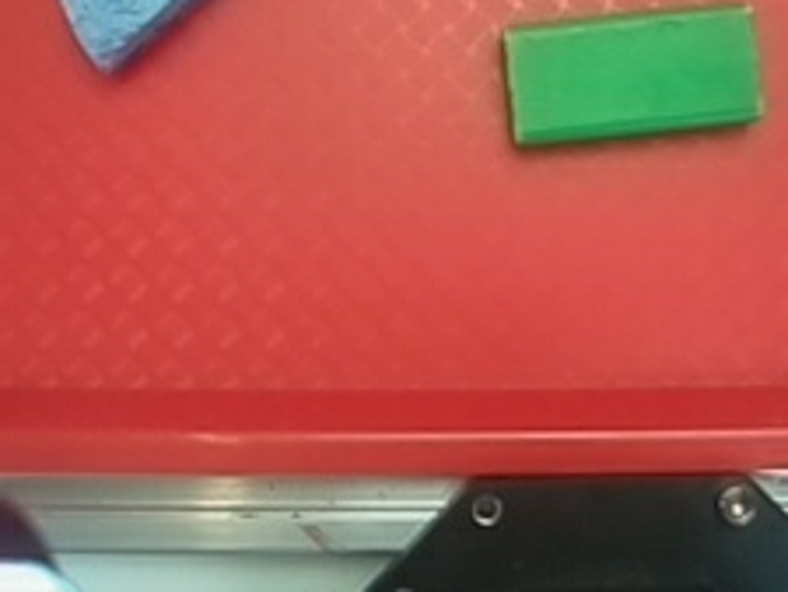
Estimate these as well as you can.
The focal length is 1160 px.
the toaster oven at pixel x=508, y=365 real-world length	Toaster oven not found
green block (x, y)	x=632, y=75
